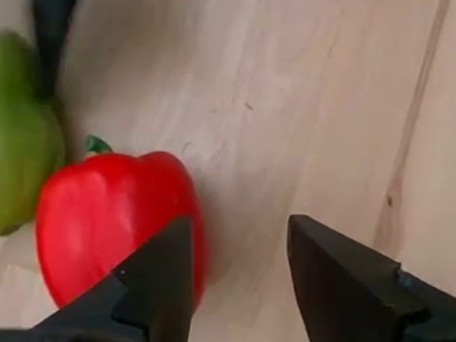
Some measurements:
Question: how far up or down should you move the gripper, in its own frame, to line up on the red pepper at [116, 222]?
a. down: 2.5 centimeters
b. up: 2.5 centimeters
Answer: a

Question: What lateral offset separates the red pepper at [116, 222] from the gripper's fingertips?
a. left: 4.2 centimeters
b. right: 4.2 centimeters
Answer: a

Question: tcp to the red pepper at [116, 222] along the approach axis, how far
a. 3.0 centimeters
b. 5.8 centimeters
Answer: b

